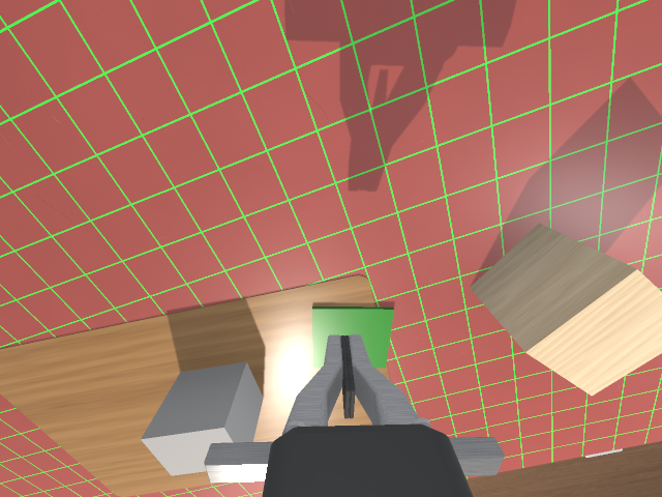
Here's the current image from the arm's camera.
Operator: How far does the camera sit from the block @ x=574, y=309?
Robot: 117 mm
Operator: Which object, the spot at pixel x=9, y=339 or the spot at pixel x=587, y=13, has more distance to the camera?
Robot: The spot at pixel x=9, y=339
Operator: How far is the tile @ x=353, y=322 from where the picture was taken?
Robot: 181 mm
